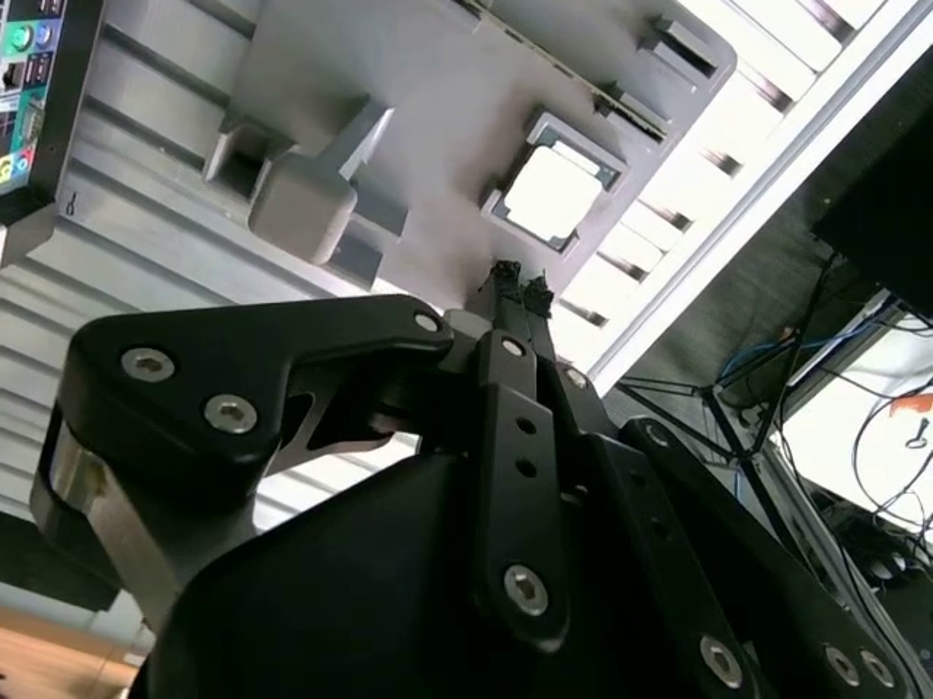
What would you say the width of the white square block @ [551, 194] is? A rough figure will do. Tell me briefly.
roughly 43 millimetres
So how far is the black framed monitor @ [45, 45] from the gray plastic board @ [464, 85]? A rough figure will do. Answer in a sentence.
They're about 203 millimetres apart.
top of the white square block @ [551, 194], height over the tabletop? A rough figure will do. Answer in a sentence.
It reaches 23 millimetres.
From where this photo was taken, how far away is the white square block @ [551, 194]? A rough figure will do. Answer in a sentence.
I'd estimate 313 millimetres.
